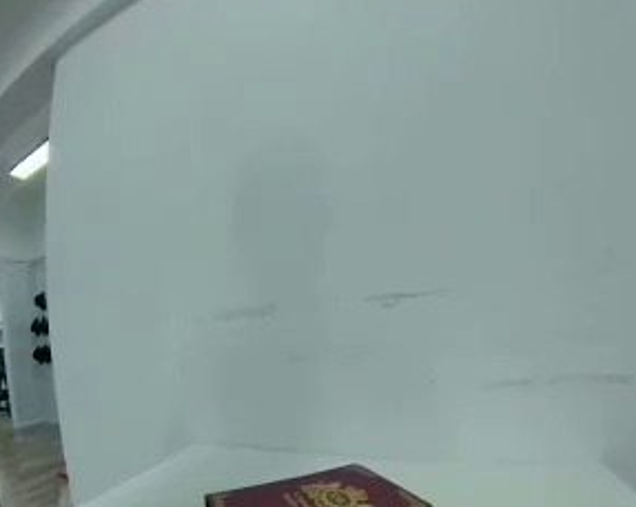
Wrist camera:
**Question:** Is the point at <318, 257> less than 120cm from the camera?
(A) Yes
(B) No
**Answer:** A

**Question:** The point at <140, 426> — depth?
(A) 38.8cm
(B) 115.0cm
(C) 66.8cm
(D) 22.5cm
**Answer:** C

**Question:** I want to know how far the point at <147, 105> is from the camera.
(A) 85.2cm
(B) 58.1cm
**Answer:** A

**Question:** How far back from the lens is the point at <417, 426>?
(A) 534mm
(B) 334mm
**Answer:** A

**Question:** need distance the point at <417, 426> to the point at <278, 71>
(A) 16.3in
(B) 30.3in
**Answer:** B

